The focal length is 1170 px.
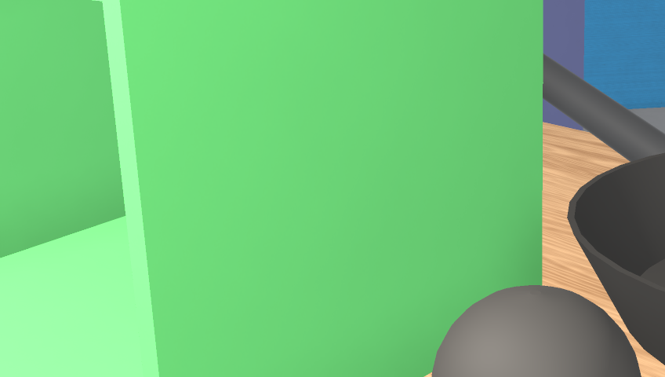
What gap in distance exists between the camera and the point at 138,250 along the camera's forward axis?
347 mm

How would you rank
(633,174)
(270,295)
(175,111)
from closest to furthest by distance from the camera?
(175,111)
(270,295)
(633,174)

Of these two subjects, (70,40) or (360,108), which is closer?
(360,108)

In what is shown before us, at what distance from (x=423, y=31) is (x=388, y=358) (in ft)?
0.403

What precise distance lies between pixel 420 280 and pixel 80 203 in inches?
9.57

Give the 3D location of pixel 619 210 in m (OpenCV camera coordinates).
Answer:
(0.134, 0.010, 0.546)

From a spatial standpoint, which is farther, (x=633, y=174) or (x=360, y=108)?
(x=633, y=174)

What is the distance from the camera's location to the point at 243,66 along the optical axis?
0.360 meters

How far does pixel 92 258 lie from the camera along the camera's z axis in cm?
58.3

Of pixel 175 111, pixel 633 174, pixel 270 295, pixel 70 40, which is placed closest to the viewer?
pixel 175 111

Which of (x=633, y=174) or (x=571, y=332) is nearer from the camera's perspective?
(x=571, y=332)

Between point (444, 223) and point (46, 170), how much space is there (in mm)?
243

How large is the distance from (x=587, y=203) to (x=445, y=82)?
0.398 ft

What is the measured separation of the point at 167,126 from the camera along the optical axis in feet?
1.122

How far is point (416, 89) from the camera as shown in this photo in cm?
42.5

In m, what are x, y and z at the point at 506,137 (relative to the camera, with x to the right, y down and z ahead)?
(0.070, -0.021, 0.474)

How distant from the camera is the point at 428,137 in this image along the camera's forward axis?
1.429 ft

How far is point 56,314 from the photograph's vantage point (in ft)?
1.697

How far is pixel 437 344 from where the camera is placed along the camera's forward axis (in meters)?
0.462

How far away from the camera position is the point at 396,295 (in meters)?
0.437

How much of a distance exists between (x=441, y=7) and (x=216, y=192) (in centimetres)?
12.2

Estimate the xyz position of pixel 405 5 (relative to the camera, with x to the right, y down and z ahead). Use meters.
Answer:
(0.026, -0.065, 0.412)

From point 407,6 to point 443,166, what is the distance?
0.066 metres
